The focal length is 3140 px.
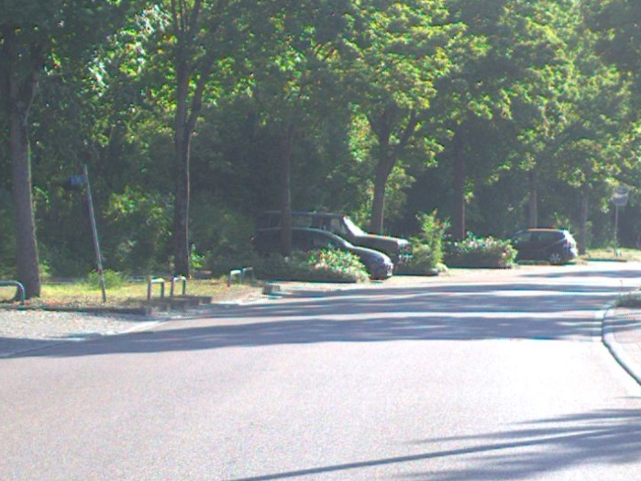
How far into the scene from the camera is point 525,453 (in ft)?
67.1

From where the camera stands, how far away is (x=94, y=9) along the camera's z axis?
177ft

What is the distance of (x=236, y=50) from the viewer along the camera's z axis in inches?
2875

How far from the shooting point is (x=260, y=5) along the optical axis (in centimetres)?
7025

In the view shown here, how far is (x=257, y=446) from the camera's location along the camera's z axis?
20.6m
